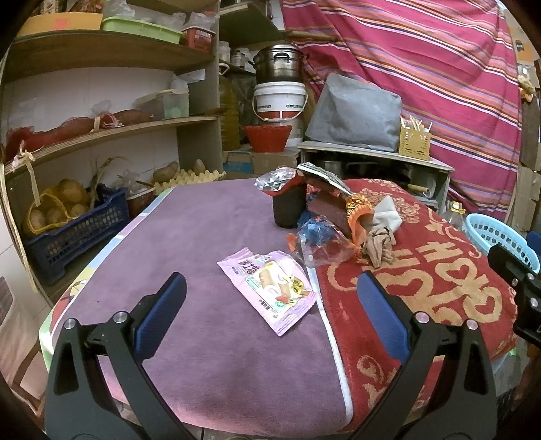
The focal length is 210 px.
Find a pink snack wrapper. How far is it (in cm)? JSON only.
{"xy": [269, 288], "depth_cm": 20.3}
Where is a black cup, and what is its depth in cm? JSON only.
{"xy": [289, 206], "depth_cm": 33.6}
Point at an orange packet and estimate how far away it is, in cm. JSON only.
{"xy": [358, 210], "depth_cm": 28.3}
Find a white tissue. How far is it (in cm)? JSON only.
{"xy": [389, 213], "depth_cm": 28.9}
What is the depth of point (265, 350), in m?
0.157
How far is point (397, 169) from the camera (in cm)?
97.3
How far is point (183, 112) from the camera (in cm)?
70.0
